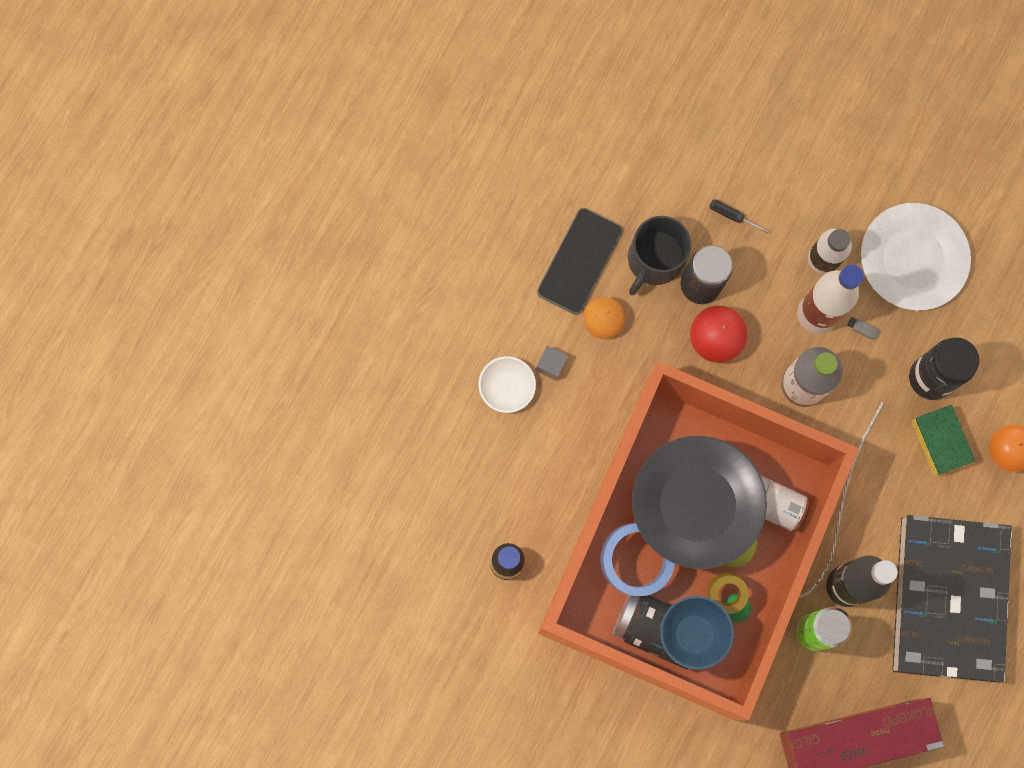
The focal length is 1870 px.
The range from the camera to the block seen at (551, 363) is 2.65 m.
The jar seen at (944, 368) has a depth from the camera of 2.56 m.
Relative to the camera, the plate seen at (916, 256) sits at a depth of 2.73 m.
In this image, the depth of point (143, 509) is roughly 2.62 m.
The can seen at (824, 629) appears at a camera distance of 2.50 m.
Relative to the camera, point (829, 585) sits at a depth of 2.62 m.
